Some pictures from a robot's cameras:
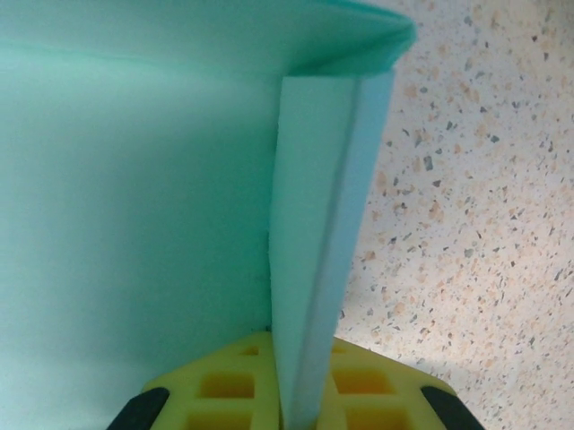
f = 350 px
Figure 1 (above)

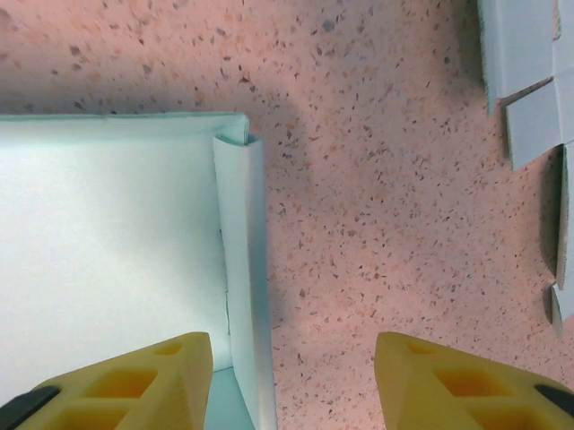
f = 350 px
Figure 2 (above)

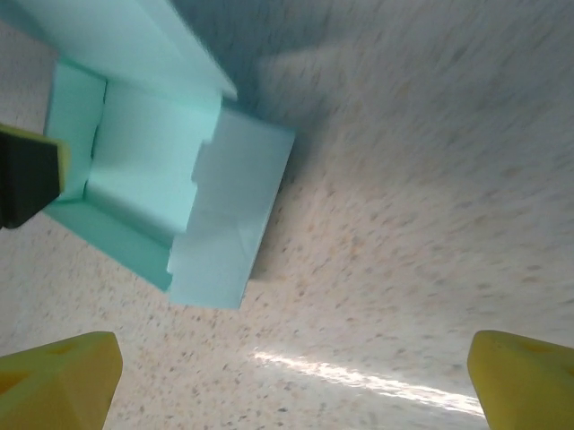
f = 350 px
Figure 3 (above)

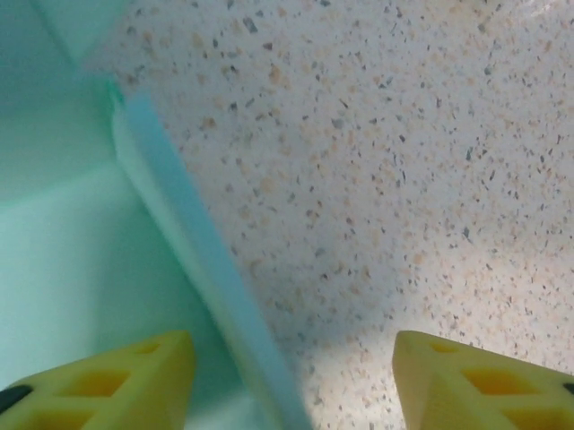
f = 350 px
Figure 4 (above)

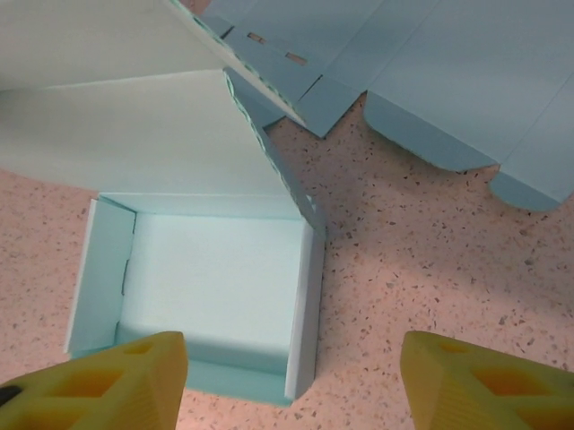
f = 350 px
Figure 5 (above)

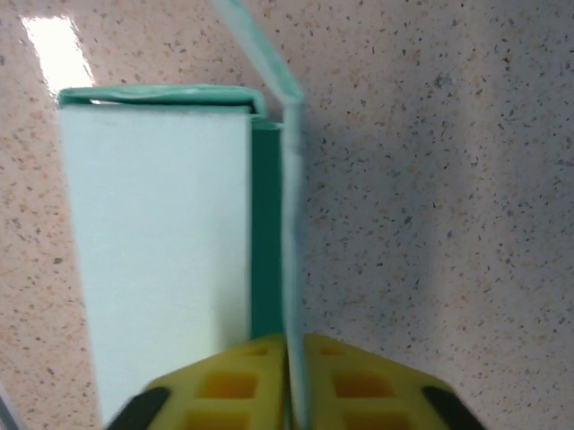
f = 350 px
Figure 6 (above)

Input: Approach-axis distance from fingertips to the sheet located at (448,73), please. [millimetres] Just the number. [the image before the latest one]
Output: 194
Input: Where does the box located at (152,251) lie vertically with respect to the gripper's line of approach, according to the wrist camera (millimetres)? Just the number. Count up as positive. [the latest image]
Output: 29
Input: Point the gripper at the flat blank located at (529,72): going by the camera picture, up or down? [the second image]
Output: up
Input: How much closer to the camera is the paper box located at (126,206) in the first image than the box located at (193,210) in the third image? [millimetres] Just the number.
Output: 89
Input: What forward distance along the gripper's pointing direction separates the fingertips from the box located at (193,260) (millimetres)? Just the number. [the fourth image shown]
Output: 11
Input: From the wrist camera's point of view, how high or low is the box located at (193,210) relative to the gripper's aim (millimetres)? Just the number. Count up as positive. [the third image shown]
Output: 4
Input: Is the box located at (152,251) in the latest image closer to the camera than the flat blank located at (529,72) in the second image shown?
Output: Yes
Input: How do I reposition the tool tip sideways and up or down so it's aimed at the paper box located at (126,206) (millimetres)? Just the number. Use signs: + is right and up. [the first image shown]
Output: (-35, 42)
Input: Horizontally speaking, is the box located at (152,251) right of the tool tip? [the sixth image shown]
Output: No
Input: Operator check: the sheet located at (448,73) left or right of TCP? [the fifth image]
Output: right
